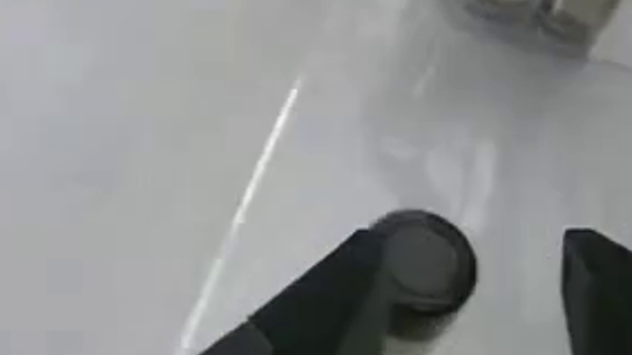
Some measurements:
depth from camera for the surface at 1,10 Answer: 44.3 cm
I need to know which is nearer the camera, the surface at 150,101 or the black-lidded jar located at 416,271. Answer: The black-lidded jar located at 416,271
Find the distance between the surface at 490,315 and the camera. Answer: 37.9 cm
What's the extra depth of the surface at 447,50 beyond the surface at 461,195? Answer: 7.2 cm
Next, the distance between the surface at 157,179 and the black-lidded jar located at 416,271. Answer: 18.2 cm
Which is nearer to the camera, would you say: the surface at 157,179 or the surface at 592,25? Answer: The surface at 157,179
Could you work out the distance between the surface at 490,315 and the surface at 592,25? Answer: 25.1 cm
